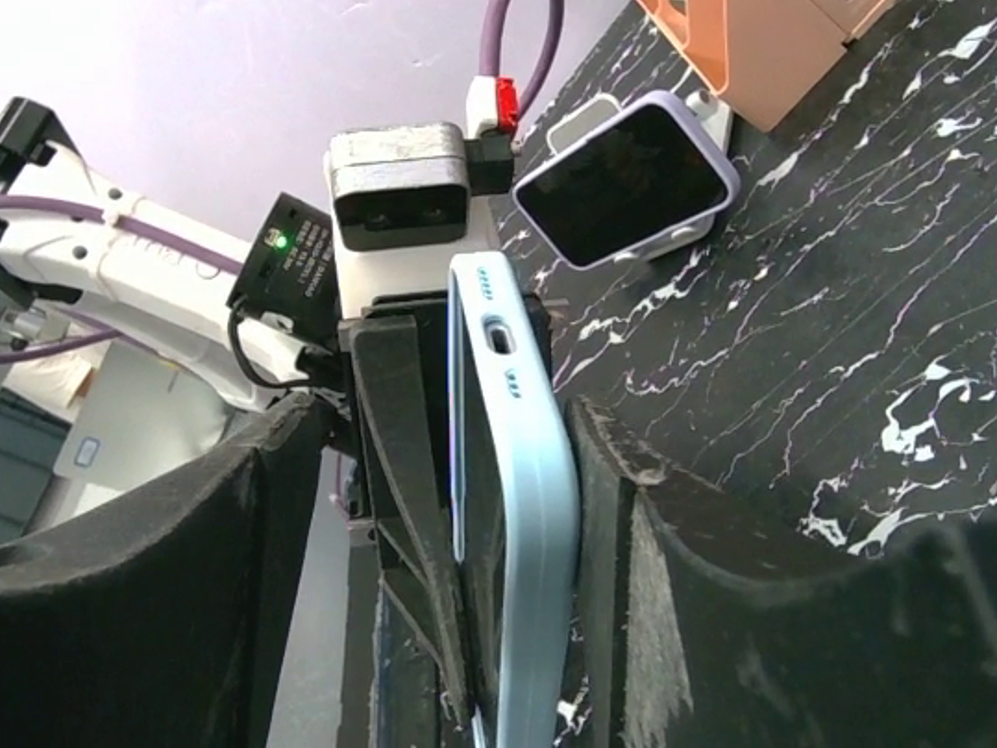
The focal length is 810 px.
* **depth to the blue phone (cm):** 12
